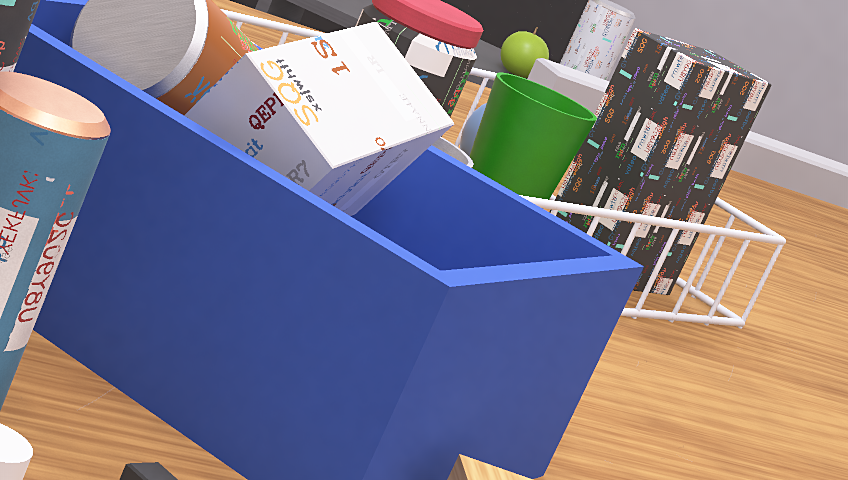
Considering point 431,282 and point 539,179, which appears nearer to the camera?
point 431,282

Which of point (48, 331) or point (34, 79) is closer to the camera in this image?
point (34, 79)

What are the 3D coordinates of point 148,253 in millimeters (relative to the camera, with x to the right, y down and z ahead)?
(-120, 6, 856)

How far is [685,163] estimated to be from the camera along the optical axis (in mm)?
1392

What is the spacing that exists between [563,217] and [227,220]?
60.5 centimetres

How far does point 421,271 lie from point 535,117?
0.54 meters

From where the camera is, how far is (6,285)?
2.428 ft

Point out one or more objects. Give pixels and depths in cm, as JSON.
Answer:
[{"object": "cup", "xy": [528, 136], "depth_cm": 132.4}]

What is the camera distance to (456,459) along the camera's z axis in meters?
0.88

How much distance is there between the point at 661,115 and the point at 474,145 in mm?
132

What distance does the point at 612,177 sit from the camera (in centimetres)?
138.5

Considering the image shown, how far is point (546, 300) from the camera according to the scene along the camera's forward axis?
2.873ft

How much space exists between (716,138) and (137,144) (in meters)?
0.64

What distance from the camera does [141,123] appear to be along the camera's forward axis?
85.6 cm

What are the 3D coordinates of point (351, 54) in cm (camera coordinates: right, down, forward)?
(-3.4, -8.7, 92.2)

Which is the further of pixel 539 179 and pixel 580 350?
pixel 539 179

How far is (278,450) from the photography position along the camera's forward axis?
2.710 feet

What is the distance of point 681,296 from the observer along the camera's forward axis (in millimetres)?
1382
